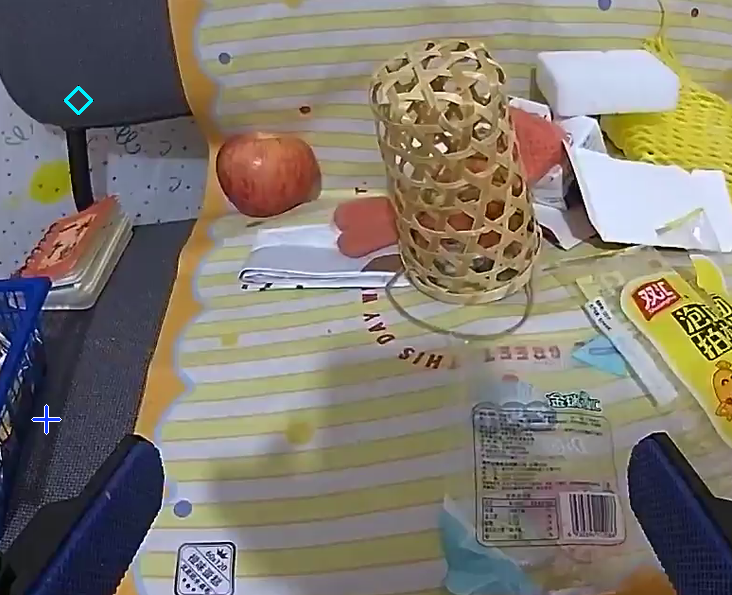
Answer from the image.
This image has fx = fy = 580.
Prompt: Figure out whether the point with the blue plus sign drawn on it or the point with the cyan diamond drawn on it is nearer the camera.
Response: point with the blue plus sign drawn on it

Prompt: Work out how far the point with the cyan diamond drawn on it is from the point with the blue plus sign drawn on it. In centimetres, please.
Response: 27.9

